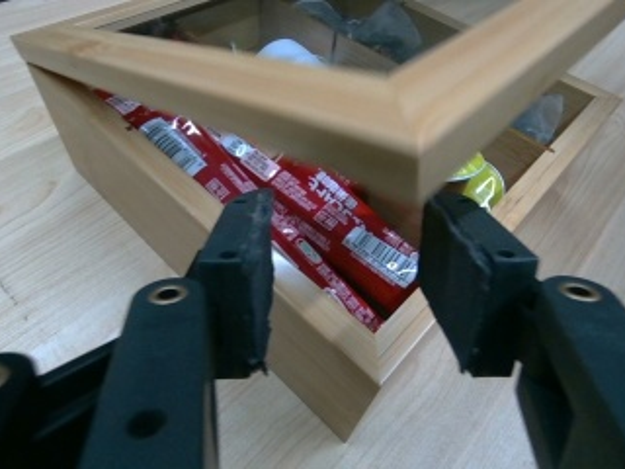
Query: How far off is the surface at (x=4, y=309) from whoever took this picture (cm)? Tell me briefly.
Result: Roughly 20.8 cm from the viewpoint.
Query: what is distance of the surface at (x=55, y=341) to the camera
Measure in cm. Tell me briefly.
Result: Roughly 20.0 cm.
Query: So how far away from us is the surface at (x=393, y=378) in this picture (cm)? Tell me briefly.
Result: It's 20.3 cm away.
Query: What's the range from the camera to the surface at (x=405, y=434) (cm)? Tell me briefly.
Result: I'd say 18.7 cm.
Query: Could you figure out which of the surface at (x=96, y=26) and the surface at (x=194, y=83) is farther away? Tell me briefly.
Result: The surface at (x=96, y=26) is farther.
Query: How far away from the viewer does the surface at (x=163, y=73) sit (cm)? Tell me briefly.
Result: The depth is 12.7 cm.
Query: Estimate the true distance between the surface at (x=405, y=434) and the surface at (x=4, y=309). Measure in cm. Tell me briefly.
Result: About 20.0 cm apart.
